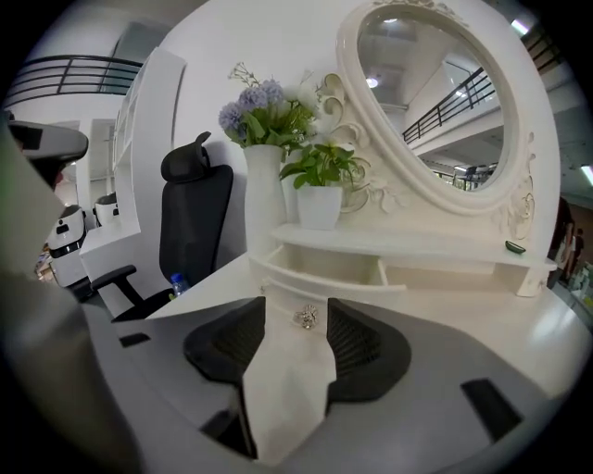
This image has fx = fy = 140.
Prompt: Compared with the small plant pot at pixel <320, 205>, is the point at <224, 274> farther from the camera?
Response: yep

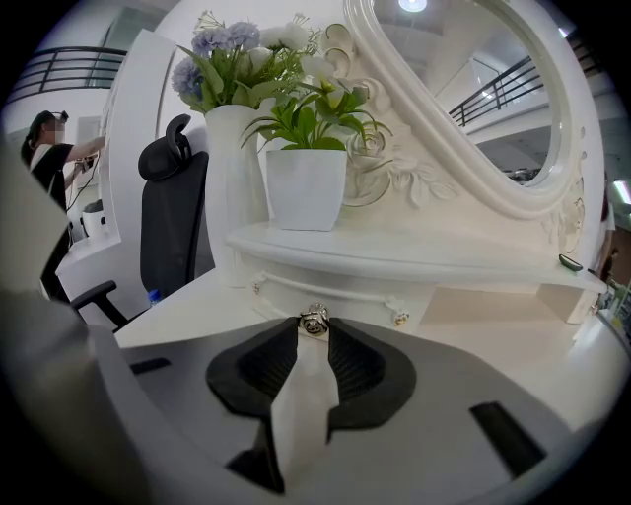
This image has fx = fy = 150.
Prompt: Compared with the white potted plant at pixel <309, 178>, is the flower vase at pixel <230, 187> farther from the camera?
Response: yep

